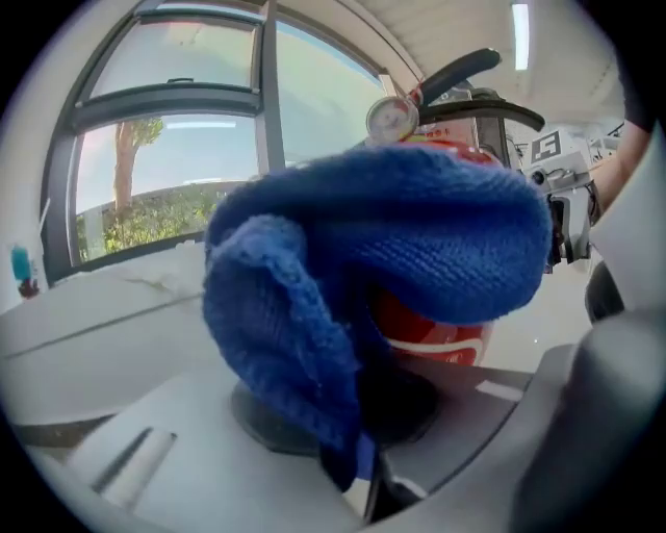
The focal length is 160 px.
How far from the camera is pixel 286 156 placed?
0.687 m

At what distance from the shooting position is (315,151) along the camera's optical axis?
2.616ft

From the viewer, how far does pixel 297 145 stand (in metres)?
0.714

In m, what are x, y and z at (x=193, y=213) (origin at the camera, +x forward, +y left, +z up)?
(0.476, 0.535, 0.193)

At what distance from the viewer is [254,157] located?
0.600 meters

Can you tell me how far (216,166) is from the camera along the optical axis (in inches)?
19.98

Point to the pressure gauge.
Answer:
(390, 118)

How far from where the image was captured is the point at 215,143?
18.99 inches

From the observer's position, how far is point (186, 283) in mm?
221

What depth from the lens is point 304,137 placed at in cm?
73.5

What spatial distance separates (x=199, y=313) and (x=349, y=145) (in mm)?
1253

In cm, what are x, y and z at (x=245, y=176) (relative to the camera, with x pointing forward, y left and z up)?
(58.9, 38.1, 38.6)
